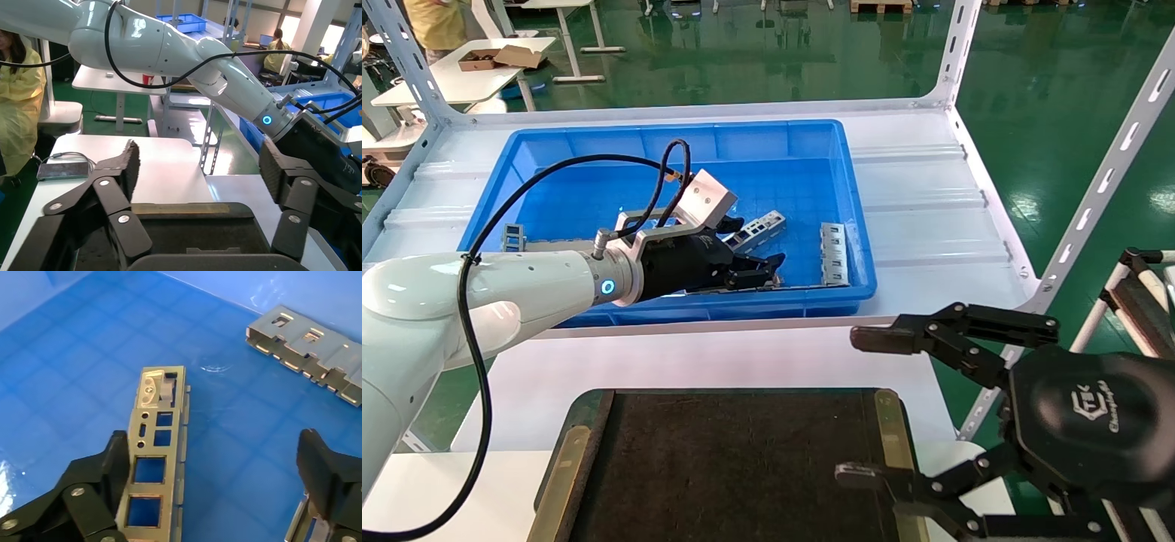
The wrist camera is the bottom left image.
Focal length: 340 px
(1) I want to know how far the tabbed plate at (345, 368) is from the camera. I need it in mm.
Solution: 195 millimeters
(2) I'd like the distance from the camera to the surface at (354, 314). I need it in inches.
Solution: 8.2 inches
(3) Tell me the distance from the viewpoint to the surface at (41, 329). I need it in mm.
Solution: 285 millimeters
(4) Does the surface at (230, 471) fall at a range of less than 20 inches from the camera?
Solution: yes
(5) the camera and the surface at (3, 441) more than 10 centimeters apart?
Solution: yes
